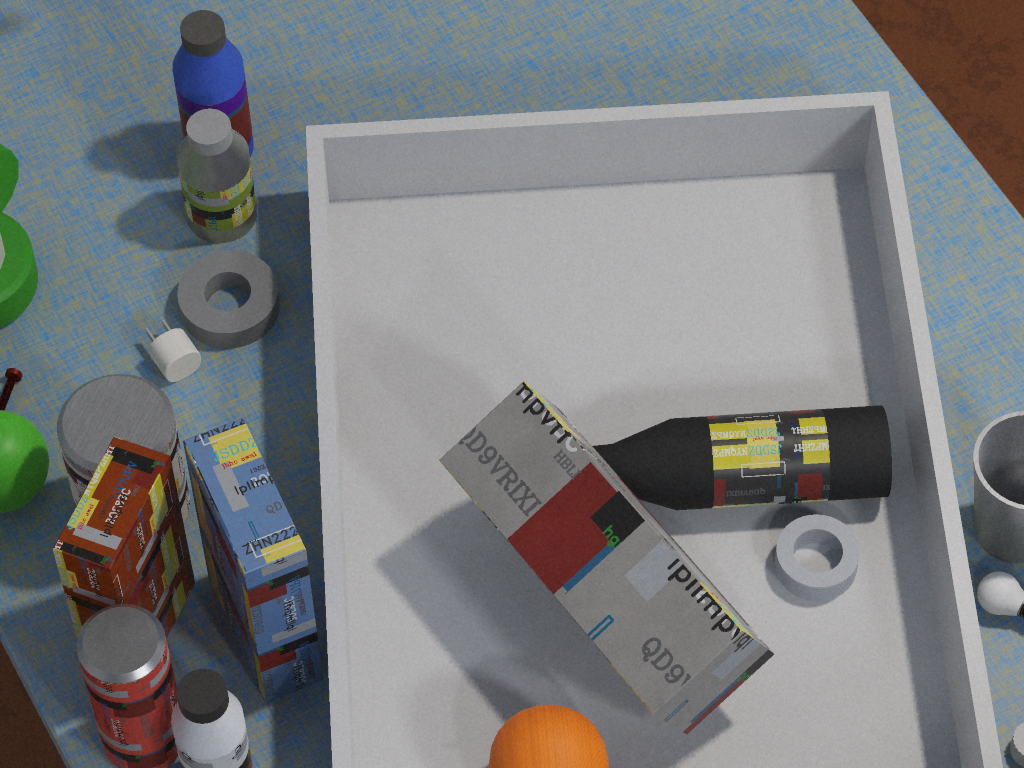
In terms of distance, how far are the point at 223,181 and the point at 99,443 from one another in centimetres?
24.2

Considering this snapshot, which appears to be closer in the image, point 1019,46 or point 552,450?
point 552,450

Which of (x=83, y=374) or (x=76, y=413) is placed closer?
(x=76, y=413)

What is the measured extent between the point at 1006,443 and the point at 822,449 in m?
0.12

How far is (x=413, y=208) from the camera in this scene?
214.5cm

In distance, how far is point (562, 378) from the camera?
2069mm

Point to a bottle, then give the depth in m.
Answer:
(216, 178), 2.073 m

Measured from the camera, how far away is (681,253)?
2.12m

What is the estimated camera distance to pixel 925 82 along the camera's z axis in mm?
3374

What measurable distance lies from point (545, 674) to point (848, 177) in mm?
445

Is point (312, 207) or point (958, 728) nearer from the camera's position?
point (958, 728)

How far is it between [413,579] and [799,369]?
11.95 inches

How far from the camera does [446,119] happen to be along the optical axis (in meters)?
2.10

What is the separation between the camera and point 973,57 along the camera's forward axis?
11.128 ft

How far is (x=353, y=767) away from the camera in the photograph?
188.1cm

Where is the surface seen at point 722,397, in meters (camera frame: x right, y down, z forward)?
(0.141, 0.009, 2.060)

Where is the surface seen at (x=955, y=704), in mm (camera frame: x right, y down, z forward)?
(278, 201, 1922)

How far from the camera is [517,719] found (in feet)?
6.10
